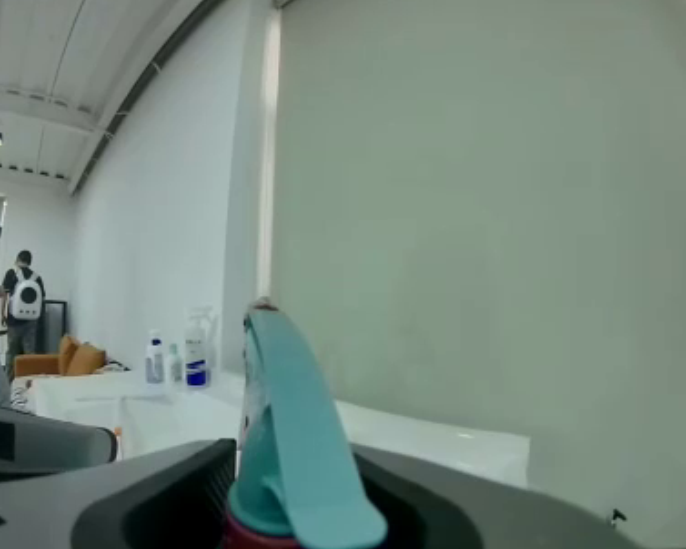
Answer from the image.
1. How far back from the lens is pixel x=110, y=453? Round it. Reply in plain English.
0.10 m from the camera.
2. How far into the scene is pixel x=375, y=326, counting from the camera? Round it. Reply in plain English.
That's 0.74 m.
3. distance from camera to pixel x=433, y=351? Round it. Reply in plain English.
0.66 m or so.
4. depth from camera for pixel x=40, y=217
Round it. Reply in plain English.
2.31 m from the camera.
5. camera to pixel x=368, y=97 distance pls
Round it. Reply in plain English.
0.82 m or so.
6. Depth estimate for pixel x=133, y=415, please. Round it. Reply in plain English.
Depth: 0.50 m.
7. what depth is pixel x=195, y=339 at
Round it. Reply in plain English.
The depth is 0.69 m.
